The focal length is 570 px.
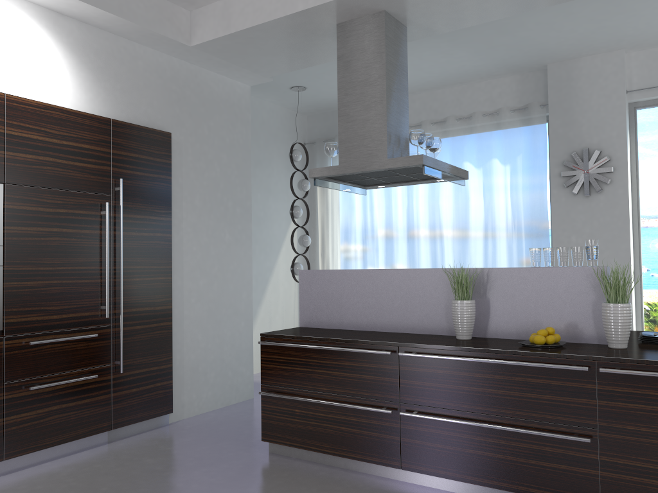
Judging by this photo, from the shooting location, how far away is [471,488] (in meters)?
3.26

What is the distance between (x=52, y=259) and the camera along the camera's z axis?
3.99 m

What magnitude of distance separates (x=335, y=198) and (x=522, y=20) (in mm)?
3479

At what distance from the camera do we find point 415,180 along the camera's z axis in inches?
189

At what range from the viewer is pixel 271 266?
7.44 m

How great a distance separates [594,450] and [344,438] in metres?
1.49

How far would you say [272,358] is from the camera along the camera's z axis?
13.1 feet

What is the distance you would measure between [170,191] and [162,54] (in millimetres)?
1201

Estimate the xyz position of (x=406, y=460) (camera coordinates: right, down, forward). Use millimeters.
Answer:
(465, 1286, 3419)

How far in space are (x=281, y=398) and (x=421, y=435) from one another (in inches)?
41.4

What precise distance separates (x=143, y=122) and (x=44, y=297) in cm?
167

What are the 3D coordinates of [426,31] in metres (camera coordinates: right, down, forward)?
(0.78, -1.73, 4.57)

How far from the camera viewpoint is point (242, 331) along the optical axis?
5678mm

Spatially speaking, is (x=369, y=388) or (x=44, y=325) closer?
(x=369, y=388)

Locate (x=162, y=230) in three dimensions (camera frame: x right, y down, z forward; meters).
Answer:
(-1.40, -0.14, 4.80)

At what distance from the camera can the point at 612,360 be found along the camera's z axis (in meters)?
2.81

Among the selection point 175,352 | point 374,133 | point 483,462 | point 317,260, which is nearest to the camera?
point 483,462

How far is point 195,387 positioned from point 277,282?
257 cm

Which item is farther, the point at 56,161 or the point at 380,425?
the point at 56,161

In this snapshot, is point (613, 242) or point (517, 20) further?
point (613, 242)

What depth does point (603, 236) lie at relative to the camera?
589 centimetres

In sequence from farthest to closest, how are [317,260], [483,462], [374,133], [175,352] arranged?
[317,260] → [175,352] → [374,133] → [483,462]

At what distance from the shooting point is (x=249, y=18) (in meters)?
4.45
